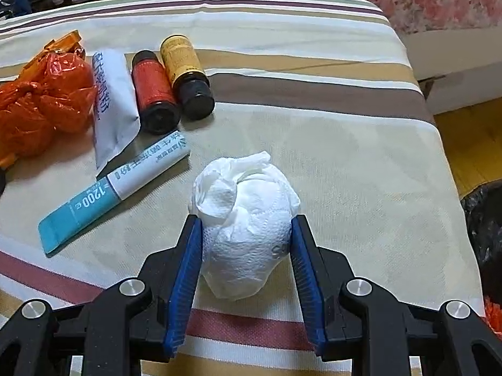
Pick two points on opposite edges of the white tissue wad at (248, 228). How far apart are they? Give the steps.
Real size ≈ 5.4 cm
Opposite edges: (236, 157), (260, 290)
Apparent size = sqrt((260 - 236)^2 + (290 - 157)^2) = 135 px
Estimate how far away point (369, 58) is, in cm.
24.2
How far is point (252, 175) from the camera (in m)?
0.131
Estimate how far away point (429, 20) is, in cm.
69.9
